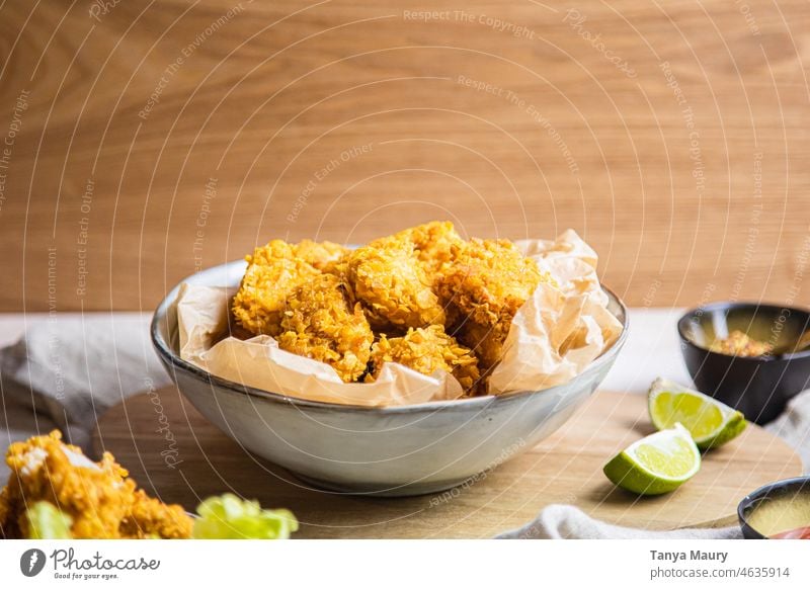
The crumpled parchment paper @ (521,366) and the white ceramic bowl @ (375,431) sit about 7.4cm from each other.
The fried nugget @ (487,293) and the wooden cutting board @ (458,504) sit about 10.2cm from each other.
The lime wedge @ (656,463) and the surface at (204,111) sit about 39.0cm from each other.
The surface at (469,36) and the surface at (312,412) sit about 38.1cm from each other.
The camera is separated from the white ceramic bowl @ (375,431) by 55.7cm.
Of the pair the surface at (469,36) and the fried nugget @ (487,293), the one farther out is the surface at (469,36).
